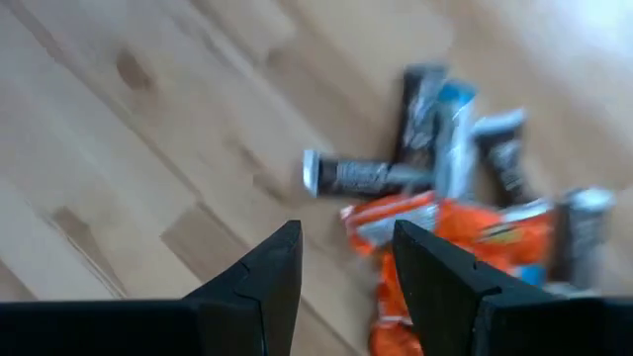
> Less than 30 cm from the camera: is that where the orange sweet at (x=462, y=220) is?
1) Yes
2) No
1) Yes
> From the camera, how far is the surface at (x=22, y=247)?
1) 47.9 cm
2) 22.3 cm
2) 22.3 cm
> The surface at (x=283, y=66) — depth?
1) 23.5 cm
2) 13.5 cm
1) 23.5 cm
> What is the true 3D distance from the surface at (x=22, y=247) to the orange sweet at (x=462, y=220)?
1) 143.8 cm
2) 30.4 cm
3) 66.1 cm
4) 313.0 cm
2) 30.4 cm
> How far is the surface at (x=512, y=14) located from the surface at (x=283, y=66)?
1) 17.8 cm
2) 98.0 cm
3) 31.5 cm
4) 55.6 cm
1) 17.8 cm
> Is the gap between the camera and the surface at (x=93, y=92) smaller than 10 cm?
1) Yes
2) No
2) No
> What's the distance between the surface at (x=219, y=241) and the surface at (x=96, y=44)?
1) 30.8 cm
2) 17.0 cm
2) 17.0 cm
